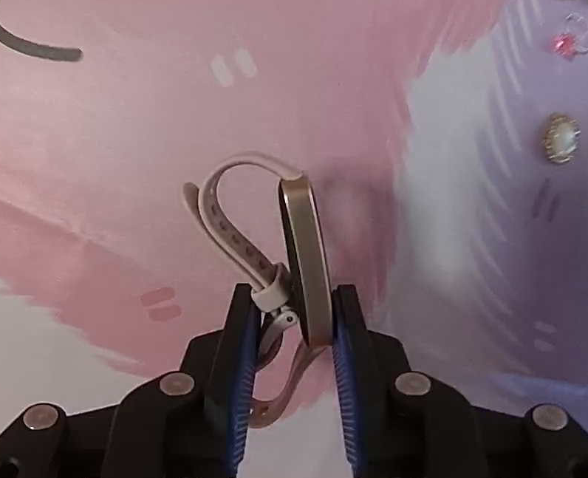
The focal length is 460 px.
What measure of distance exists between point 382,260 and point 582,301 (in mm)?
105

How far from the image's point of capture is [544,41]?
0.165m

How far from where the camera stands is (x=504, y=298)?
18.5 centimetres

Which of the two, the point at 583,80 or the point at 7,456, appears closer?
the point at 7,456

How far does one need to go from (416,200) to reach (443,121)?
3.4 cm

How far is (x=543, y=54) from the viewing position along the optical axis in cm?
16.6

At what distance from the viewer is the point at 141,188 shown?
0.180 meters

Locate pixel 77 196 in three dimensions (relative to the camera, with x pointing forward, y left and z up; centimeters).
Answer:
(18.1, 9.4, 1.6)

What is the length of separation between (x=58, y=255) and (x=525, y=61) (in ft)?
0.735

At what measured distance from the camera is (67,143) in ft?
0.580

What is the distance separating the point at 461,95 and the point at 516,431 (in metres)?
0.141

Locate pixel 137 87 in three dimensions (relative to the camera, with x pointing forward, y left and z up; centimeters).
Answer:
(17.2, 6.5, 6.1)

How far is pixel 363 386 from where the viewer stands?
0.081 meters

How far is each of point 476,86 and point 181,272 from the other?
0.145 m

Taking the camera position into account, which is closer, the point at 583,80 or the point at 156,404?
the point at 156,404

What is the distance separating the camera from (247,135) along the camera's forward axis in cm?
17.5

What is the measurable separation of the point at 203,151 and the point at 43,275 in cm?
9.7

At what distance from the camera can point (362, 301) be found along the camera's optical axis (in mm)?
186

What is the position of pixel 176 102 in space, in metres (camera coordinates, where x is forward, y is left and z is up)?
(0.173, 0.048, 0.054)

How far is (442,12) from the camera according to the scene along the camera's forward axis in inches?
6.47

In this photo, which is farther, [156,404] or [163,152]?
[163,152]
